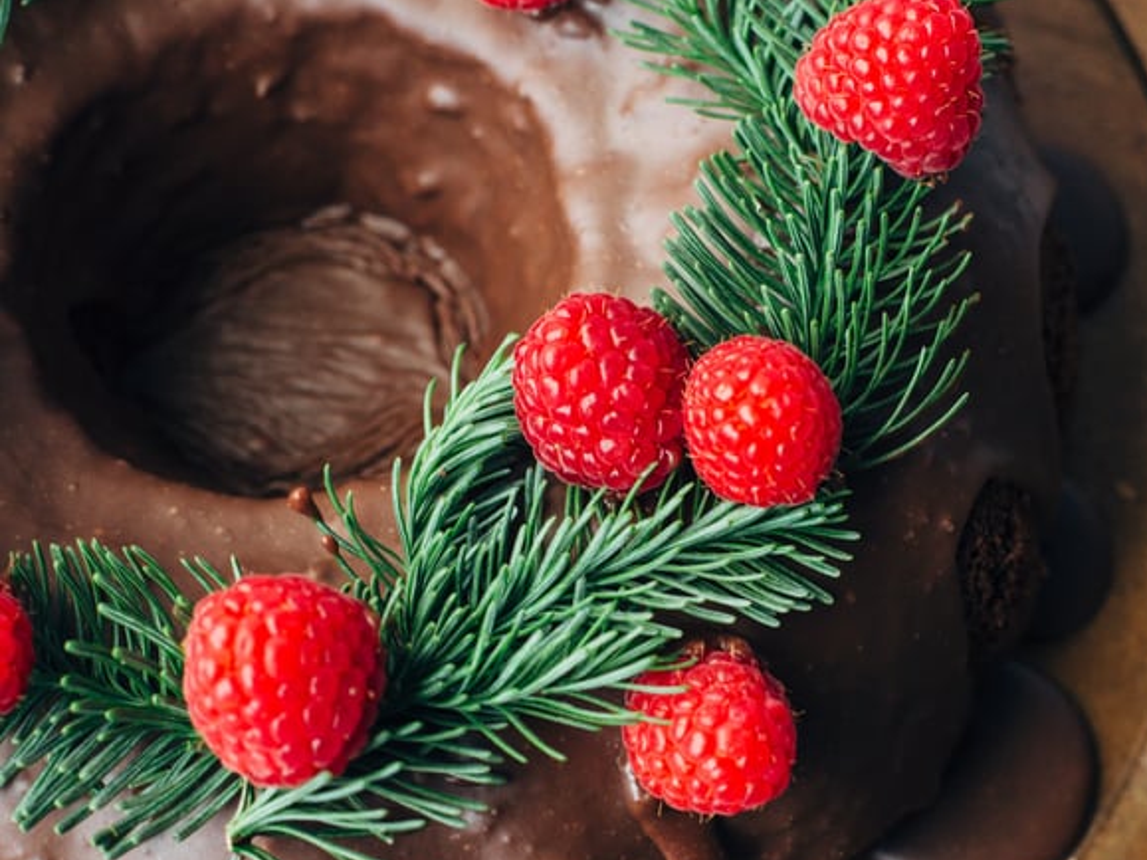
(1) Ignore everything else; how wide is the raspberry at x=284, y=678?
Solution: Around 2.2 cm across.
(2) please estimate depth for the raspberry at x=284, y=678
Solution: It's roughly 32.2 cm from the lens.
